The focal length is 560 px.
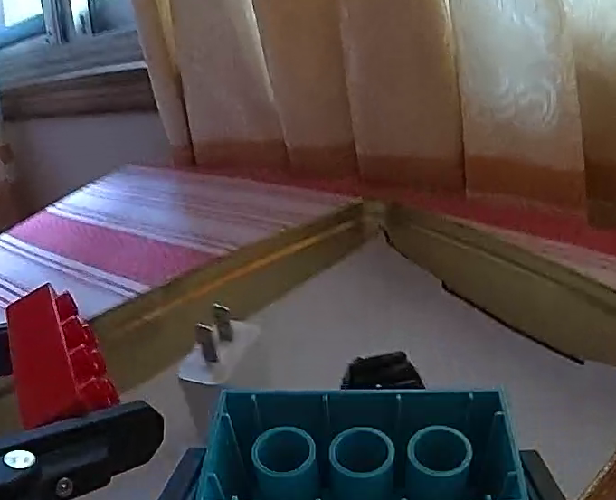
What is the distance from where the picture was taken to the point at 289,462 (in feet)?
0.362

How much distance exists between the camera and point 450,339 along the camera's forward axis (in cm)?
26.1

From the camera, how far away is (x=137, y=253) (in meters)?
0.408

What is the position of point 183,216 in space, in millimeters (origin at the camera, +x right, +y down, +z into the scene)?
(-104, -29, 457)

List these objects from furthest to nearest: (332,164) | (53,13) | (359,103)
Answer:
(53,13) > (332,164) > (359,103)

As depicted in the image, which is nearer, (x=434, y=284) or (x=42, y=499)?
(x=42, y=499)

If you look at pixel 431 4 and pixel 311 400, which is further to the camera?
pixel 431 4

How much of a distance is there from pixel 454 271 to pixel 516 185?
5.39 inches

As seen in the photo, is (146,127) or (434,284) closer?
(434,284)

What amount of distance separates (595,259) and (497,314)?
11.0 cm

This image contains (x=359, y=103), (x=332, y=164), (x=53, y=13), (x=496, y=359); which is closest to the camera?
(x=496, y=359)

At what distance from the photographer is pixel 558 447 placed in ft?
0.633

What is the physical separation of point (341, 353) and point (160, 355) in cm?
8.8

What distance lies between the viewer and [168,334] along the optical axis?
0.858 feet

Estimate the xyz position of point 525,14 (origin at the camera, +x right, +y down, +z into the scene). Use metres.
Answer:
(0.133, -0.153, 0.312)

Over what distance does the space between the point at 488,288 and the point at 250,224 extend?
0.685 feet

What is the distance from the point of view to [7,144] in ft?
2.804

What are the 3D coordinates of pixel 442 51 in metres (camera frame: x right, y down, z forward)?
(0.092, -0.142, 0.368)

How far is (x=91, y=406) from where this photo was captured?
0.444 ft

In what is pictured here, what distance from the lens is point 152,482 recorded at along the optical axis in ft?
0.672

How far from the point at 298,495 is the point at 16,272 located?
1.301 ft

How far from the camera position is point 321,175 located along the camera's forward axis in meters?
0.486

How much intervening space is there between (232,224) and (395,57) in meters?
0.176
